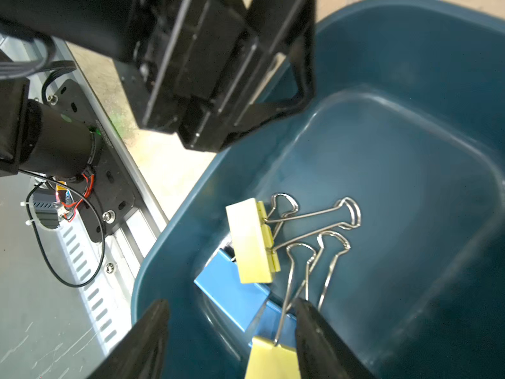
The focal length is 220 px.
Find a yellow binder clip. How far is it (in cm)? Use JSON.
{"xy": [252, 247], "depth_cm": 14.5}
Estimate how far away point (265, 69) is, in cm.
7.7
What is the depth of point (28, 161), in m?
0.191
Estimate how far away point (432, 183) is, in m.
0.147
